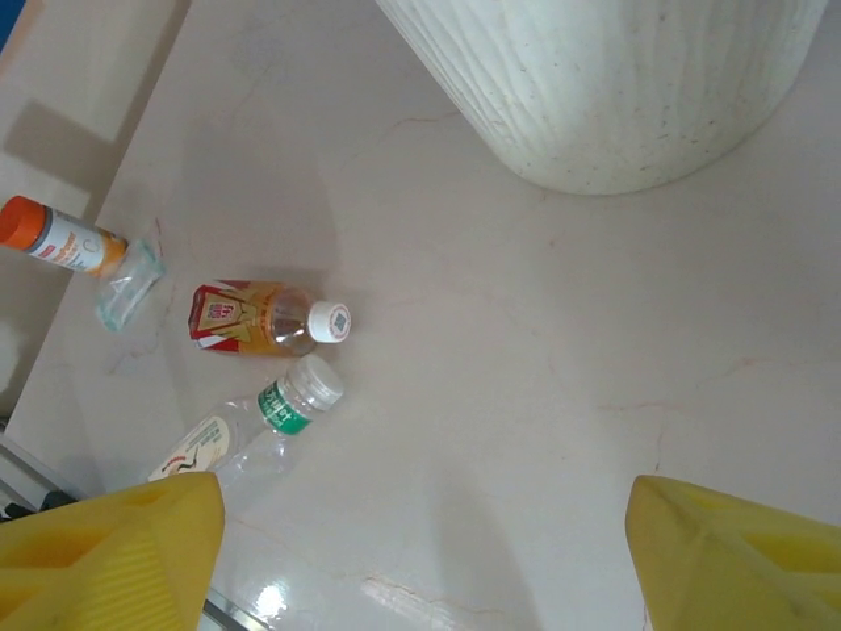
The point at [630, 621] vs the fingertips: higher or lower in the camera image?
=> The point at [630, 621] is lower in the camera image.
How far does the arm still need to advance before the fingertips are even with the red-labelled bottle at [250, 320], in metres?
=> The red-labelled bottle at [250, 320] is 0.268 metres ahead.
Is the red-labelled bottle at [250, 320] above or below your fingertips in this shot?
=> The red-labelled bottle at [250, 320] appears above the fingertips in the shot.
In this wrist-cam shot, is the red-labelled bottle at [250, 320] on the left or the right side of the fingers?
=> I'd say left.
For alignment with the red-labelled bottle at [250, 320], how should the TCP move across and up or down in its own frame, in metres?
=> It's 0.127 metres to the left and 0.102 metres down in the gripper's frame.
